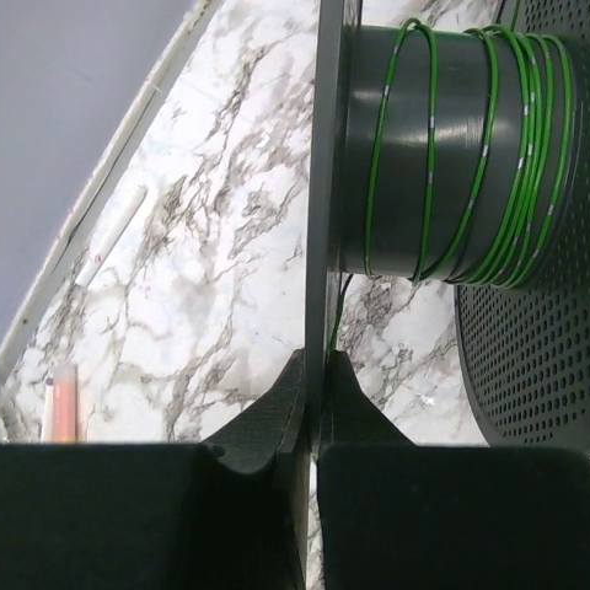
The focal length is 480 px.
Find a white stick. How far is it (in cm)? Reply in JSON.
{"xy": [98, 255], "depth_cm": 50.5}
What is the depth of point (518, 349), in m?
0.163
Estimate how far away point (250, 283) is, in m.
0.441
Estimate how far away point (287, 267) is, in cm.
43.0
